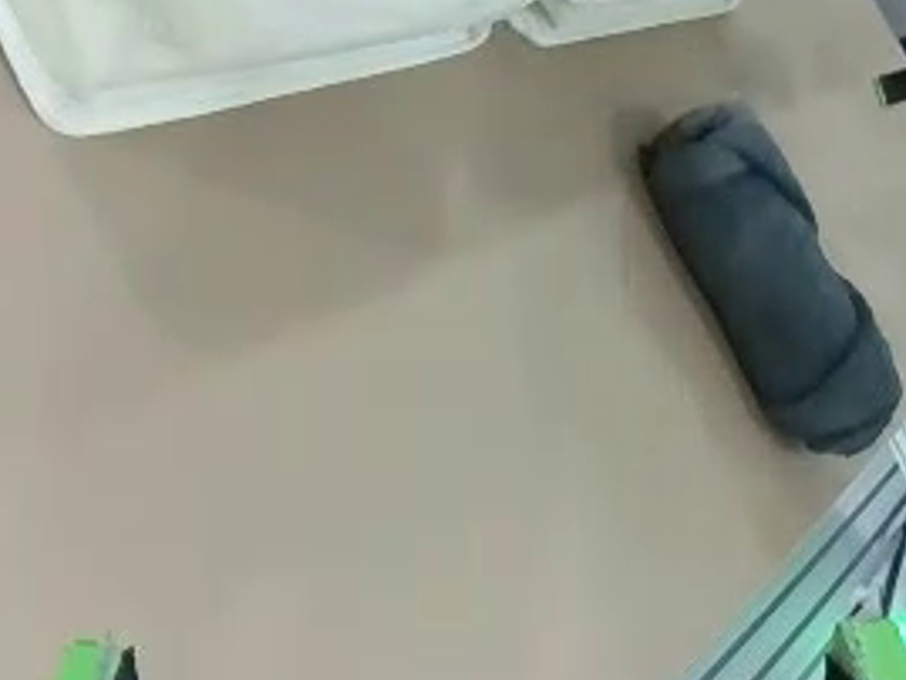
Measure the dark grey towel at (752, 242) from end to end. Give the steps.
Physical size ≈ 21.4 cm
Endpoints: (685, 116), (862, 449)
Size in the image = √((862 - 685)² + (449 - 116)²) = 377 px
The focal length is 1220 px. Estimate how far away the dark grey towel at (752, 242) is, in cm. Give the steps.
Depth = focal length × physical size / size in the image = 1220 × 21.4 / 377 = 69.3 cm
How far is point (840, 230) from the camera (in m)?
0.849
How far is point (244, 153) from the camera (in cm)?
50.1
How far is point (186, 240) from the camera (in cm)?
46.5
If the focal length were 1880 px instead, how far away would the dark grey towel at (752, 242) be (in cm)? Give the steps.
Depth = focal length × physical size / size in the image = 1880 × 21.4 / 377 = 106.7 cm
